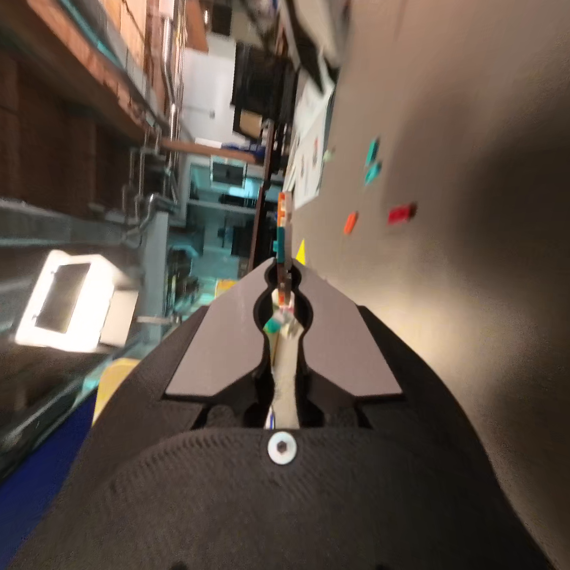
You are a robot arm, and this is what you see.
Is the spot at (297, 199) nearer to the point the photo was taken from than the spot at (526, 91)? Answer in JSON. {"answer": false}
Kindly provide the distance between the spot at (464, 289) and the spot at (297, 199). Measure in m. Roughly is fine. Answer in JSON. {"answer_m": 0.41}
The spot at (162, 135) or the spot at (464, 289), which one's closer? Answer in JSON. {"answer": "spot at (464, 289)"}
Say the depth of the spot at (386, 30). Measure in m. Roughly is fine. Answer in JSON. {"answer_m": 0.19}
What distance is the spot at (547, 79) from the camera at in m? Roughly is fine. Answer in JSON. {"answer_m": 0.08}
Quick one: depth of the spot at (79, 185) in m? Roughly is fine. Answer in JSON. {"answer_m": 3.51}
